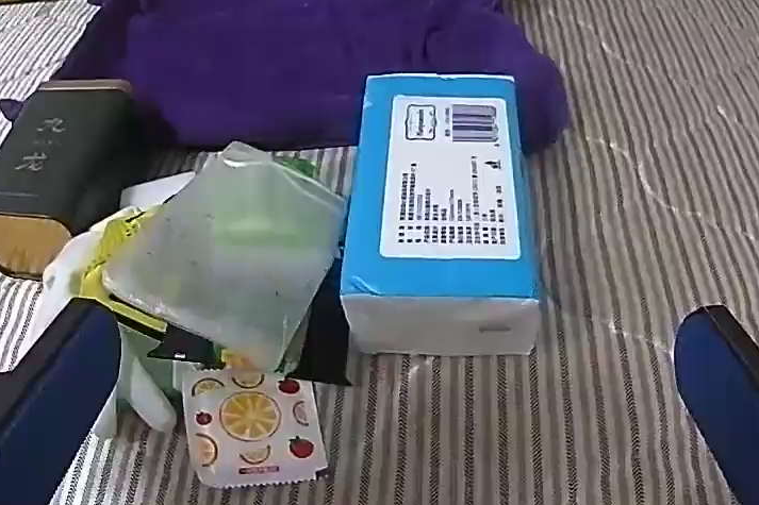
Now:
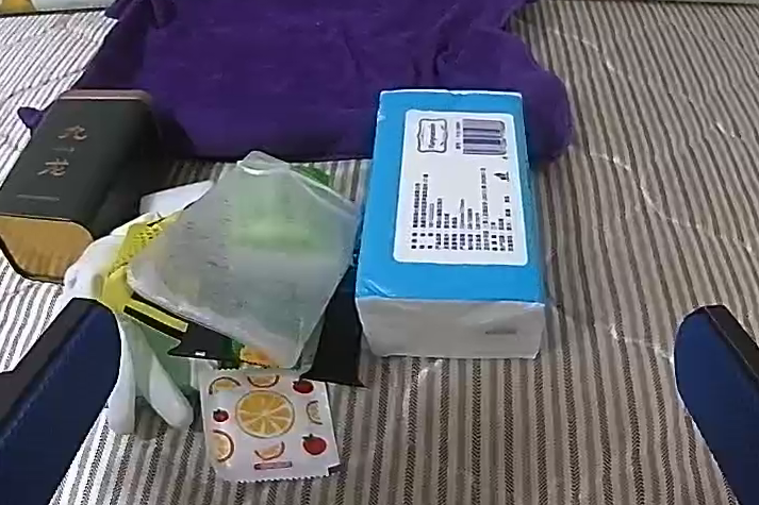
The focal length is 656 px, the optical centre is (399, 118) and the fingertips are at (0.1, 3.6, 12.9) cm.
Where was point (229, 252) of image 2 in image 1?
[210, 249]
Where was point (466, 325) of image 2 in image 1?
[458, 322]
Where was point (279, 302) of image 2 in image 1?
[261, 300]
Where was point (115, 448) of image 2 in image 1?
[98, 452]
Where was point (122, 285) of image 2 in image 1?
[98, 285]
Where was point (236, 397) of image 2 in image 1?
[220, 398]
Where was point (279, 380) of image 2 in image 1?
[264, 380]
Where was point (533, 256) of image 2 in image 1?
[527, 249]
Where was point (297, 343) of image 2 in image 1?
[280, 344]
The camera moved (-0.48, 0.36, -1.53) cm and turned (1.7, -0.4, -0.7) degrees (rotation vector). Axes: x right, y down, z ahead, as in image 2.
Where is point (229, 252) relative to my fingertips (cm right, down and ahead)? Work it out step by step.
In image 1: (210, 249)
Lens distortion: too large to triangulate
Depth ≈ 29.6 cm
Right of the camera ≈ -8.0 cm
Down from the camera ≈ 6.3 cm
Offset = (right, down, depth) - fingertips = (-8.0, 6.3, 29.6) - (0.1, 3.6, 12.9) = (-8.1, 2.7, 16.7) cm
Between the fingers? no
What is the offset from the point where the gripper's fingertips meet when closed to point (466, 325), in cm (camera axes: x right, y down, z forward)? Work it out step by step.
In image 1: (458, 322)
Lens distortion: small
With the camera's turn undone = (458, 322) rotated by (-1.7, 0.4, 0.7) degrees = (461, 344)
Parallax in y = 344 - 325 = 19 px
Pixels from centre = 344 - 118 = 226 px
Depth = (focal length × move down - pixels from centre × move ahead) / parallax = (656 × 0.36 - 226 × (-1.53)) / 19 = (236.16 - (-345.78)) / 19 = 581.94 / 19 = 30.6 cm
Right of the camera ≈ 3.3 cm
Down from the camera ≈ 10.1 cm
Offset = (right, down, depth) - fingertips = (3.3, 10.1, 30.6) - (0.1, 3.6, 12.9) = (3.2, 6.5, 17.7) cm
Between the fingers? no
